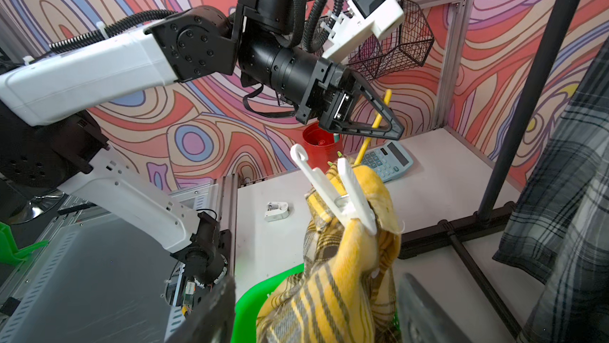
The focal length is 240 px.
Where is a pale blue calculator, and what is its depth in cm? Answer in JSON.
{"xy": [388, 158], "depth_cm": 70.6}
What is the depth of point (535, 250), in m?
0.429
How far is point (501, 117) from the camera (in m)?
0.651
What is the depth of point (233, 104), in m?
0.667
